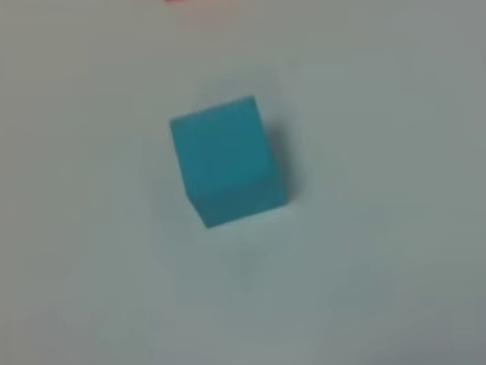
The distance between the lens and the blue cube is 344 mm.
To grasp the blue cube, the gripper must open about 39 mm.
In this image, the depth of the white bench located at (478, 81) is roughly 388 mm.
